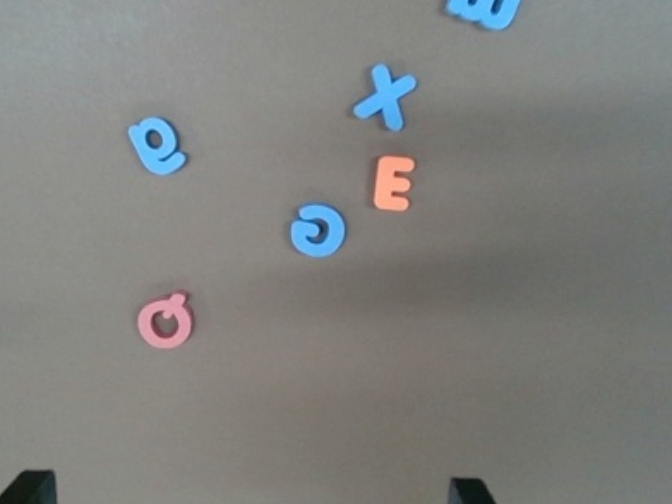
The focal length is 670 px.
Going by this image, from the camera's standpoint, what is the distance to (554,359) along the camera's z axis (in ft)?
1.460

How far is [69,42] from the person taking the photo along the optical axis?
0.367 meters

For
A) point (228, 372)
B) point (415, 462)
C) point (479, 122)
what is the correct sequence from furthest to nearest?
point (415, 462) → point (228, 372) → point (479, 122)

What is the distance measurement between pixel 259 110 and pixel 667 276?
10.97 inches

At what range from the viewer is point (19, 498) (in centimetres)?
13.1

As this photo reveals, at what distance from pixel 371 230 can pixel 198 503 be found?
8.81 inches

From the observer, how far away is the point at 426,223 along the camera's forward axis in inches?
16.25

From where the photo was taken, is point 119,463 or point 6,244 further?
point 119,463

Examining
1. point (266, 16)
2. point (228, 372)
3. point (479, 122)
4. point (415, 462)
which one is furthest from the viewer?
point (415, 462)

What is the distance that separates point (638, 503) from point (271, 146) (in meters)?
0.360

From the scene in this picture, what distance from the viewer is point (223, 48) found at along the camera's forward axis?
376 mm

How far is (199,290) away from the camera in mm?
412

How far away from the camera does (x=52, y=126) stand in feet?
1.239

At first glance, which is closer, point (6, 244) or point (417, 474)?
point (6, 244)

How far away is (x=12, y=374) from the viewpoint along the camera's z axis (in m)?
0.415

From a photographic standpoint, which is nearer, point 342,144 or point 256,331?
point 342,144

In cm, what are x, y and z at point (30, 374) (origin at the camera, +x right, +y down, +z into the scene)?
(-19.8, 7.9, 41.6)

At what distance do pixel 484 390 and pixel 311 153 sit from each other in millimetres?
195

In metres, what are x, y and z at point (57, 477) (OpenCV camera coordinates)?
(-0.189, 0.153, 0.437)

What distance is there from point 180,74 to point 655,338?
1.132ft

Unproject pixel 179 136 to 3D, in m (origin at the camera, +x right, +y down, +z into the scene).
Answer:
(-0.092, -0.068, 0.386)

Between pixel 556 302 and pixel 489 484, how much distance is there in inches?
5.41

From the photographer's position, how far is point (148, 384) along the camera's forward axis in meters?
0.425
